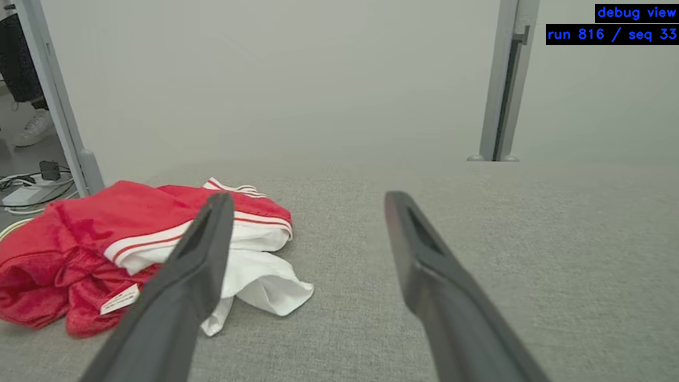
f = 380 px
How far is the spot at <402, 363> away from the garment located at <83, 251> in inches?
Approximately 9.6 in.
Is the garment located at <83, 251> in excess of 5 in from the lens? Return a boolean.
true
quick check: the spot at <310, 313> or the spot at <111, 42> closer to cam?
The closer one is the spot at <310, 313>.
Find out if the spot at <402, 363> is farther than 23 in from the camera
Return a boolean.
false
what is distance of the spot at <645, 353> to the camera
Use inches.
9.3 in, roughly.
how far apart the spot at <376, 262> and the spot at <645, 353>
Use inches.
My estimate is 7.0 in.
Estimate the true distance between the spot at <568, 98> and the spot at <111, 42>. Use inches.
Estimated: 38.8 in.
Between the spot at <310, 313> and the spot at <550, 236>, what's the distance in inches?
The distance is about 8.5 in.
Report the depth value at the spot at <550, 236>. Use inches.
Roughly 13.3 in.
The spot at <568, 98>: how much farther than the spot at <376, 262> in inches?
Looks like 18.1 in.
